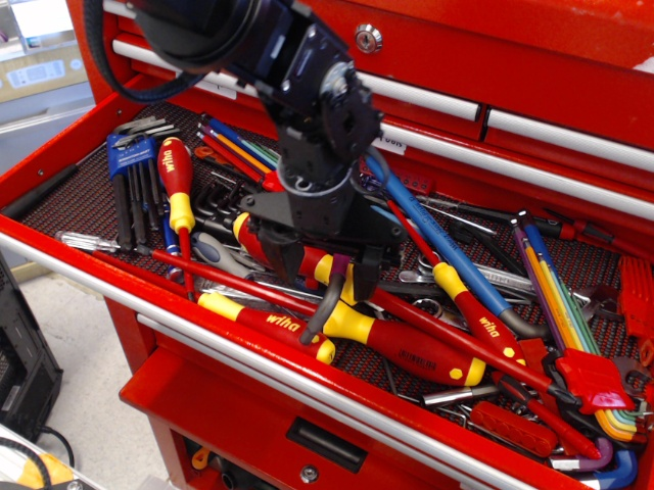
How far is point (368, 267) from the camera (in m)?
0.366
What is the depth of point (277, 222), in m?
0.369
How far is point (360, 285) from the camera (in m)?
0.387
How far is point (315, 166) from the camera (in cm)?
30.9
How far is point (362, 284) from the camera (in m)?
0.385
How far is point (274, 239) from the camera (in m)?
0.381
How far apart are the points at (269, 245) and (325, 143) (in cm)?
10.5
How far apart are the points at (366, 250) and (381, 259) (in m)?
0.011
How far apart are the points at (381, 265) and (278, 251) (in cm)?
6.5
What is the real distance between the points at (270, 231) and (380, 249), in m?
0.069
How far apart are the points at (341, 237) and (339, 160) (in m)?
0.058
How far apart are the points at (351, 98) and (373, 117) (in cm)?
3.2
